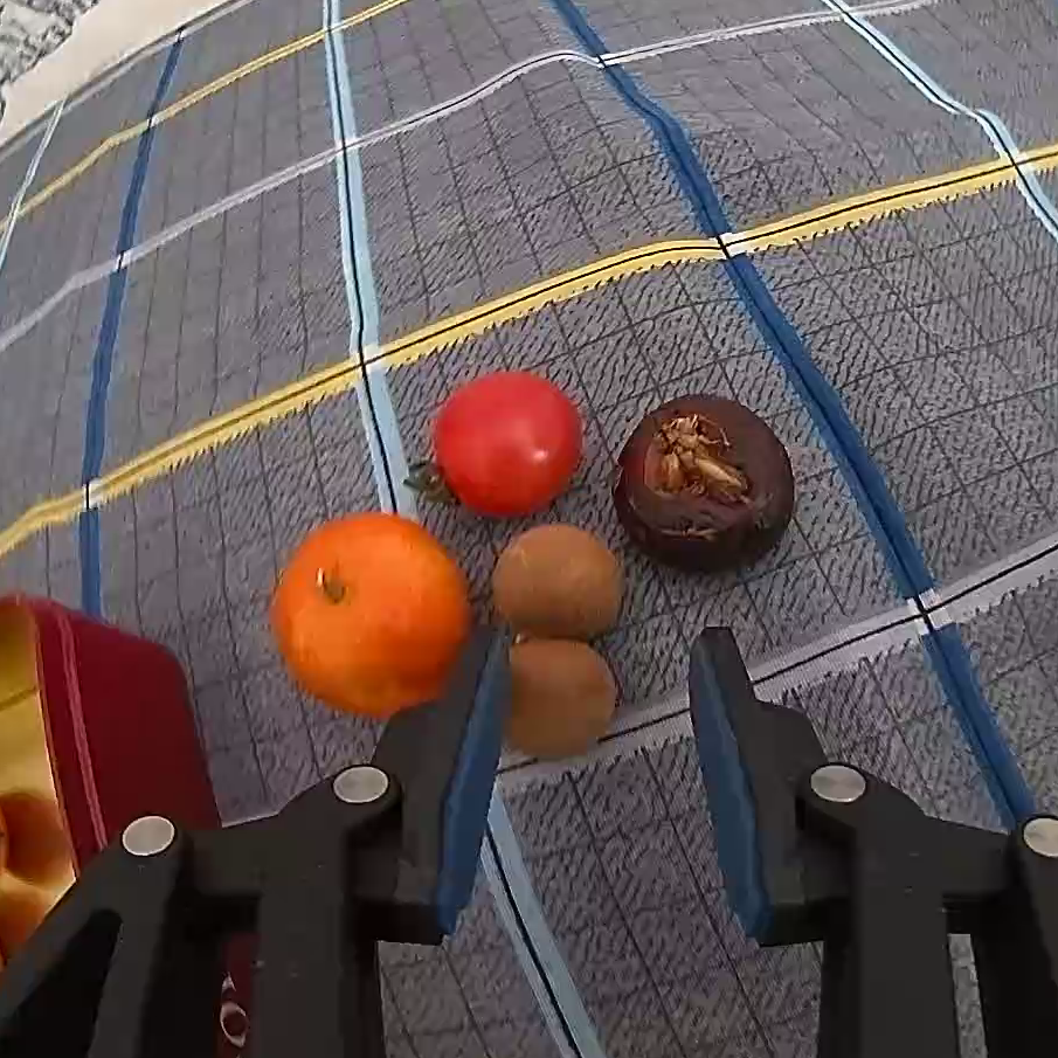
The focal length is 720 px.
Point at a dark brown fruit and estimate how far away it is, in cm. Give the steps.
Pixel: (706, 479)
Edges: (616, 482), (793, 482)
Size in the image = 793 - 616 = 177 px
Real size ≈ 3.6 cm
Distance = focal length * real size / size in the image = 720 * 3.6 / 177 = 14.6 cm
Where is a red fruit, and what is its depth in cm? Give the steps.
Pixel: (504, 437)
Edges: (433, 444), (580, 444)
Size in the image = 580 - 433 = 147 px
Real size ≈ 3.1 cm
Distance = focal length * real size / size in the image = 720 * 3.1 / 147 = 15.2 cm
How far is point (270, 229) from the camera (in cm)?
22.3
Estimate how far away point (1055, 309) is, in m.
0.17
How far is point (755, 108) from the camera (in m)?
0.21
